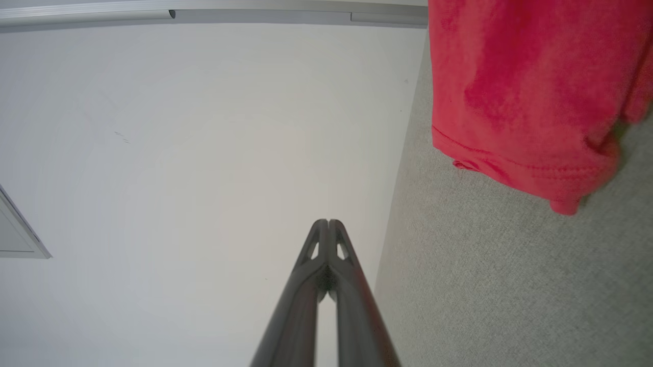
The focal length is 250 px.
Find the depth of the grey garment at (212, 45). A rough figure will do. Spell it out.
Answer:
not visible
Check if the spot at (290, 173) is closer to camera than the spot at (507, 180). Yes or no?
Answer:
no
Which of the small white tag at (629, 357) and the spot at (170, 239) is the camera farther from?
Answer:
small white tag not visible
